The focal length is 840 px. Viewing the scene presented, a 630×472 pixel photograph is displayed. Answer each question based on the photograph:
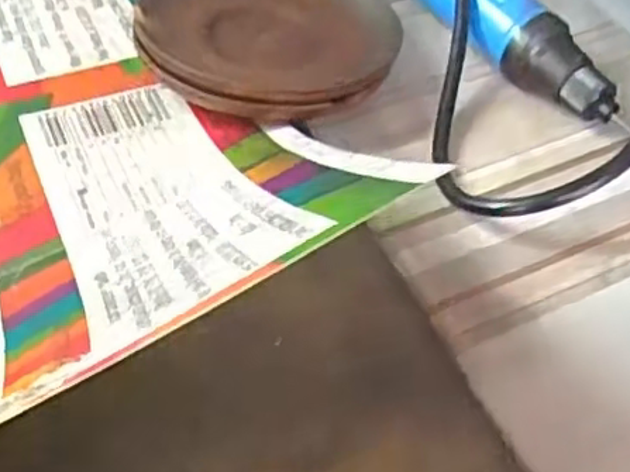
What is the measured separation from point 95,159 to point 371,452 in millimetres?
171

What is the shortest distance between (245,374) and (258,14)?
19.0 cm

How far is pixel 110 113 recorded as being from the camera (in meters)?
0.368

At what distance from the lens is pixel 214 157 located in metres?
0.341

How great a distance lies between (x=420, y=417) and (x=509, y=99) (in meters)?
0.180

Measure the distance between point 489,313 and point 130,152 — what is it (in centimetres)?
16.0

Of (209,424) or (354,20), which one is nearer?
(209,424)

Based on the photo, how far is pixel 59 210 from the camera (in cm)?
32.3

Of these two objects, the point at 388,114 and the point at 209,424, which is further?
the point at 388,114

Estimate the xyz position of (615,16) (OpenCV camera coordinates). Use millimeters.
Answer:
(155, -114, 447)

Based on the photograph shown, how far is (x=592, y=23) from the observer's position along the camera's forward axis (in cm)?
44.7

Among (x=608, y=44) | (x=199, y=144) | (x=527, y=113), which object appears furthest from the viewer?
(x=608, y=44)

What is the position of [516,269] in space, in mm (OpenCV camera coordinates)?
(77, 13, 325)

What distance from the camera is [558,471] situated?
0.268 meters

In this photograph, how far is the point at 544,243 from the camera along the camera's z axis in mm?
336

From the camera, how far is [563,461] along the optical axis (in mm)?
271

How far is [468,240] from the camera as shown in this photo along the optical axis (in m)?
0.333

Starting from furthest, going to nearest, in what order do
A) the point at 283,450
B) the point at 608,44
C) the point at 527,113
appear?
the point at 608,44, the point at 527,113, the point at 283,450

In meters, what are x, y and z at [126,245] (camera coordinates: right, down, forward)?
(-0.067, 0.003, 0.294)

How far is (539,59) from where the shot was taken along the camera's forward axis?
380 mm

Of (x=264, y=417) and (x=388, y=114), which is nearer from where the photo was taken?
(x=264, y=417)

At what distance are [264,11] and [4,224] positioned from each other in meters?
0.159

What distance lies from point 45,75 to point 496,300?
22.6cm
